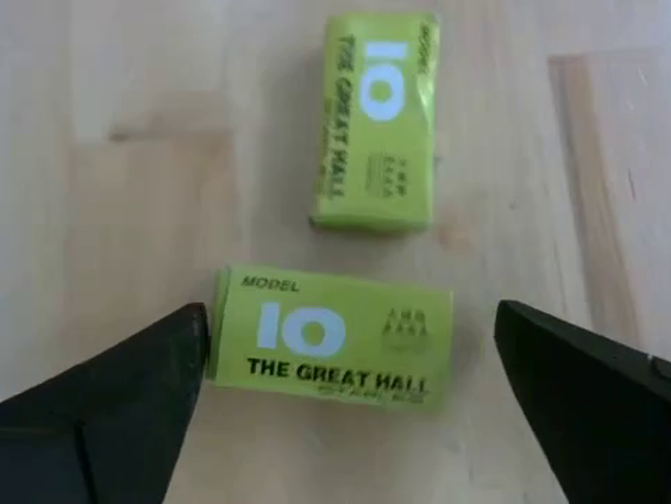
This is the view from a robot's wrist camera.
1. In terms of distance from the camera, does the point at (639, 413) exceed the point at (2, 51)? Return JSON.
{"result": false}
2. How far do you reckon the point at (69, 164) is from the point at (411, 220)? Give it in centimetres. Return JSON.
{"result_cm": 8.9}
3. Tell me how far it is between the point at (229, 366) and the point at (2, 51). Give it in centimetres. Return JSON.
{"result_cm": 10.7}
